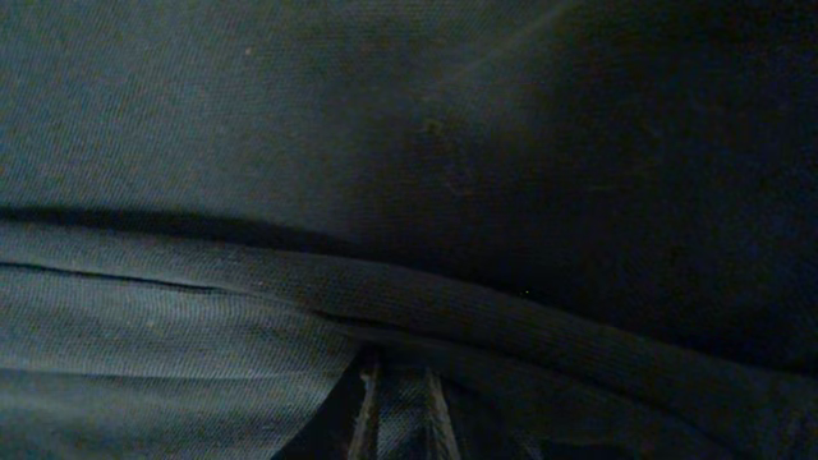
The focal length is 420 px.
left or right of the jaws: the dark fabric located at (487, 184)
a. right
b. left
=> a
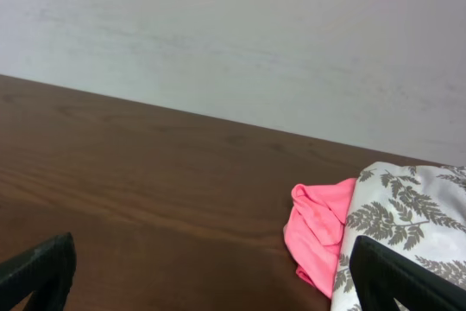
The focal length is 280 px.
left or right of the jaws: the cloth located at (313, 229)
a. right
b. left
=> a
